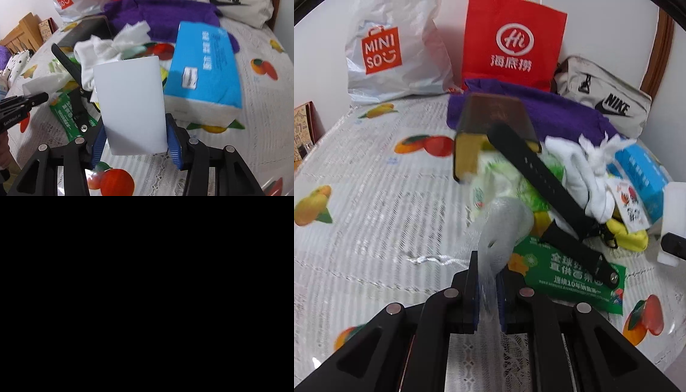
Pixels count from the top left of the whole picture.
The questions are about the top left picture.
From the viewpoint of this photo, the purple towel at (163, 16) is 32.9 centimetres away.
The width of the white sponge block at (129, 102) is 4.9 centimetres.
